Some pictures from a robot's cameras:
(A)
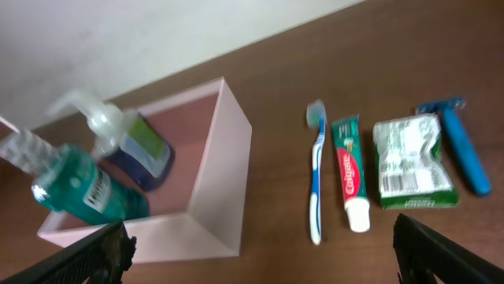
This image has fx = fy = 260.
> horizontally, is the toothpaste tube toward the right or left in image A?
right
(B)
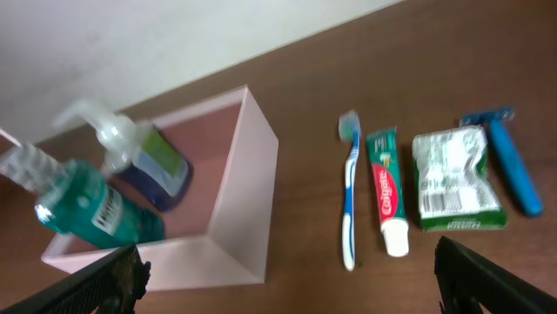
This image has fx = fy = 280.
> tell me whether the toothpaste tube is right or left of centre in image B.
right
